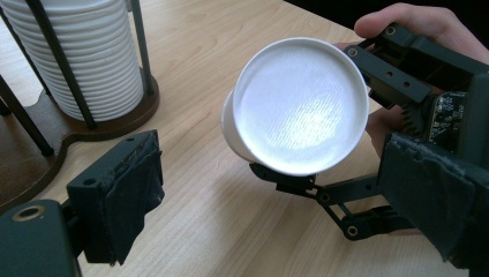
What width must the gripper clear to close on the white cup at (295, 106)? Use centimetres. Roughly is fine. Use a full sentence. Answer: To fit around the white cup at (295, 106), the fingers should spread 5 centimetres.
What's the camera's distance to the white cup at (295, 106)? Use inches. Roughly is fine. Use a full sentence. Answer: The white cup at (295, 106) appears at a camera distance of 4 inches.
